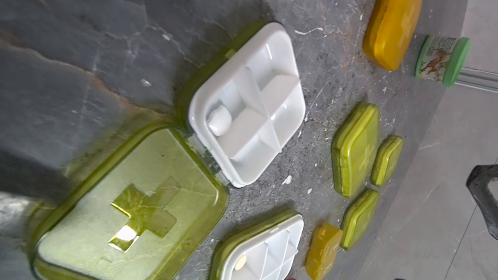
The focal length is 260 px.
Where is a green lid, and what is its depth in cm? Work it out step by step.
Position in the image: (360, 213)
Opposite edges: (343, 247), (372, 190)
Size in the image = √((372 − 343)² + (247 − 190)²) = 64 px
True size ≈ 9.9 cm
Distance = focal length × true size ÷ size in the image = 260 × 9.9 ÷ 64 = 40.2 cm
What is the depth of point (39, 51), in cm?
7.6
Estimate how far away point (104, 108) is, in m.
0.094
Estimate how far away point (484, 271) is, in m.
0.643
